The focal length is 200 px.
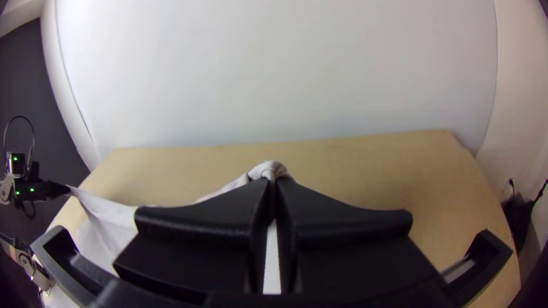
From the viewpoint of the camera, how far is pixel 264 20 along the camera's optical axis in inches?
14.50

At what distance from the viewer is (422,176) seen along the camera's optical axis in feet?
0.85

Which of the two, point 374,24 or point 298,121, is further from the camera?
point 298,121

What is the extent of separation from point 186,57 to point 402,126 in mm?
581

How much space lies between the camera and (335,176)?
0.33 meters

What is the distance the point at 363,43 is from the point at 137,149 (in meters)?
0.79

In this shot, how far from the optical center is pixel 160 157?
52.9cm

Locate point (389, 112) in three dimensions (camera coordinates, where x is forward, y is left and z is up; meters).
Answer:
(0.418, -0.283, 0.044)

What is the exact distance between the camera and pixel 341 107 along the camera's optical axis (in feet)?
1.44

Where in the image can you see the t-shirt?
[117,219]

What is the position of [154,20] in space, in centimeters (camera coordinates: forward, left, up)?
(39.5, 31.8, 29.5)

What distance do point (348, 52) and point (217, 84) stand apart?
31.9 cm

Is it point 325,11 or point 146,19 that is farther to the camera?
point 146,19

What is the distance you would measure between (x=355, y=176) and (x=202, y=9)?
18.78 inches

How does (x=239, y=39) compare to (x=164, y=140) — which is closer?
(x=239, y=39)

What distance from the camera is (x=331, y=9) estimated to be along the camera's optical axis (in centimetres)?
33.0

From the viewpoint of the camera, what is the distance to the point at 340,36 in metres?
0.36

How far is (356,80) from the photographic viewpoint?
0.40 metres
